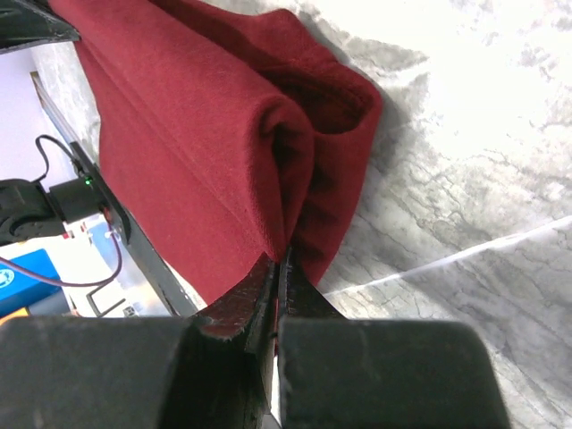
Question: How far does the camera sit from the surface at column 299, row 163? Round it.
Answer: Around 13 cm

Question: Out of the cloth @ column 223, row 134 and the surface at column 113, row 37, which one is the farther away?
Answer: The surface at column 113, row 37

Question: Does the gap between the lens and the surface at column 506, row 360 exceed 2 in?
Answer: Yes

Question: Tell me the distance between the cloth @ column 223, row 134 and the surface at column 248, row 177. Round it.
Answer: Around 2 cm

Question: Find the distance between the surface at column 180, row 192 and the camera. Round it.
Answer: Around 25 cm

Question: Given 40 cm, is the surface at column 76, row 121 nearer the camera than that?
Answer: No

